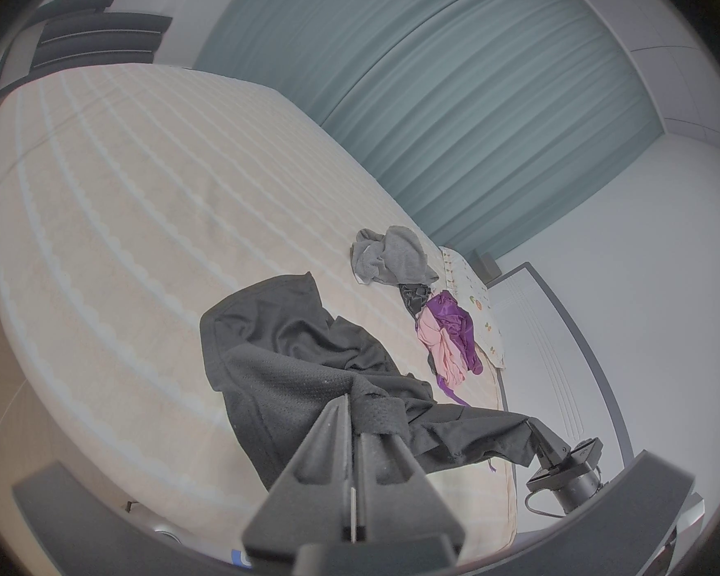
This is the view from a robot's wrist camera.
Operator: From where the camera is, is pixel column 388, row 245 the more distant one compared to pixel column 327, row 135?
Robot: Nope.
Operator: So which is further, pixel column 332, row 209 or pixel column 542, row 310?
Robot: The farther one is pixel column 542, row 310.
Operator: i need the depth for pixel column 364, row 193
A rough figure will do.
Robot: Looks like 86 cm.
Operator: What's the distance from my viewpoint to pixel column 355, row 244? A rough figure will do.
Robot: The depth is 50 cm.
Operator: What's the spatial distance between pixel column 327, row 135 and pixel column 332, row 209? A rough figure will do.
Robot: It's about 85 cm.
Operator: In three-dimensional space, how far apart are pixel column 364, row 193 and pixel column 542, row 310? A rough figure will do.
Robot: I get 108 cm.
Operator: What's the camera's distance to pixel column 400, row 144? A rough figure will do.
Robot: Depth: 130 cm.
